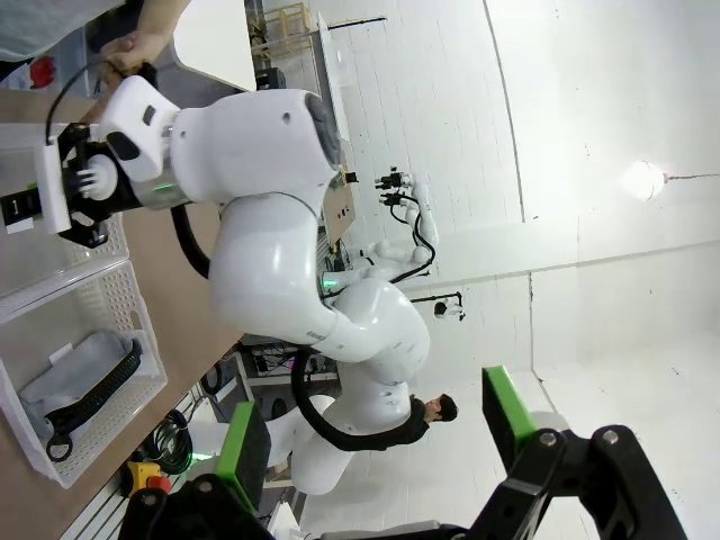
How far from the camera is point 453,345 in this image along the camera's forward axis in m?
4.550

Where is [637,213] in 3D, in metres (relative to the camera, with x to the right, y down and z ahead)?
(3.102, -0.709, 3.816)

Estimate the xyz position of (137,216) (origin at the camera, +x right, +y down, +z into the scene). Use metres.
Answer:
(-0.421, -0.113, 0.687)

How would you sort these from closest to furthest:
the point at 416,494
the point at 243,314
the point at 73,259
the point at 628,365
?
the point at 243,314 < the point at 73,259 < the point at 416,494 < the point at 628,365

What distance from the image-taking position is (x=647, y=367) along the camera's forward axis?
12.448 feet

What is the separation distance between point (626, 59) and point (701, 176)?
1.651 metres

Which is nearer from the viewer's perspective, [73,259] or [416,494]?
[73,259]

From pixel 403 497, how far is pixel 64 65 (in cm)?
365.9

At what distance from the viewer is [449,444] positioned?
354.8 centimetres

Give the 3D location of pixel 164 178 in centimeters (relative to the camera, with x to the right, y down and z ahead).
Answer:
(-16.6, -8.3, 31.3)

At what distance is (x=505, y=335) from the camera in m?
4.435

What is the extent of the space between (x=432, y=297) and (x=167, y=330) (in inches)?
143.96

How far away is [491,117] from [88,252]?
13.451ft

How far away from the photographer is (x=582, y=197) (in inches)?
153.65

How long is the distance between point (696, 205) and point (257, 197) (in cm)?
530.3

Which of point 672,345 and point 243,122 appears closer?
point 243,122

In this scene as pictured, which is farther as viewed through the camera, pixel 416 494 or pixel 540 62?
pixel 540 62

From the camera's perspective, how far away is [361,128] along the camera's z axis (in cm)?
410.2

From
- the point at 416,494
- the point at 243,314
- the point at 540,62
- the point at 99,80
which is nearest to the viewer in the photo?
the point at 243,314

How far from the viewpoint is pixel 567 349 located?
4.359m

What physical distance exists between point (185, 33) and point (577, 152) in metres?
4.085

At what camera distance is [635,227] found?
3.861 metres

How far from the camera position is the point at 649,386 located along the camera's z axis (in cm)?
347.9
